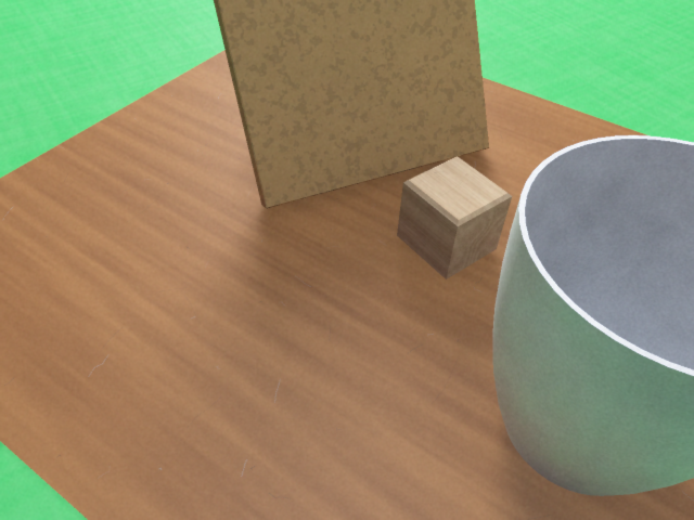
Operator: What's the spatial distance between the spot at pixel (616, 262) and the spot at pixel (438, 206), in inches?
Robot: 2.6
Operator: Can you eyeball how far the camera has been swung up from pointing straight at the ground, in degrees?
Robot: 43
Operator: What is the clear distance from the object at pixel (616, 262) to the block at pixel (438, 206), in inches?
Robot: 1.4
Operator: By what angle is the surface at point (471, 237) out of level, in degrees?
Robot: 90
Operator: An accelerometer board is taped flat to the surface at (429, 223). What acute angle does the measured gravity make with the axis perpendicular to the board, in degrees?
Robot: 90
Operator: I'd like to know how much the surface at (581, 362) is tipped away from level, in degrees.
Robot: 89
